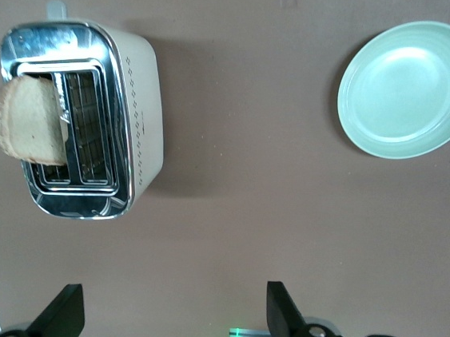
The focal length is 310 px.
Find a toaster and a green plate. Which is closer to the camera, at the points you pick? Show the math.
Toaster: pixel (101, 69), depth ≈ 35.2 cm
Green plate: pixel (394, 93), depth ≈ 48.0 cm
Comparison: 35.2 < 48.0
Closer to the camera: toaster
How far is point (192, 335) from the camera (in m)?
0.707
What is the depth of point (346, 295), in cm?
61.4
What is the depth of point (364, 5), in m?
0.451
